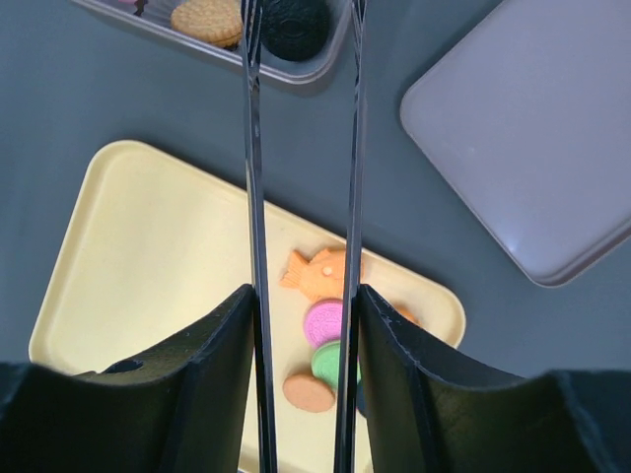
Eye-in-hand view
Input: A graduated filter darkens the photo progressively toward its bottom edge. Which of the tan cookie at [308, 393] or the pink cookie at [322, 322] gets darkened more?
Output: the tan cookie
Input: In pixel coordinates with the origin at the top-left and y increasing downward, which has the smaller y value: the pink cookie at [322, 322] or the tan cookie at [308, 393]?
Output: the pink cookie
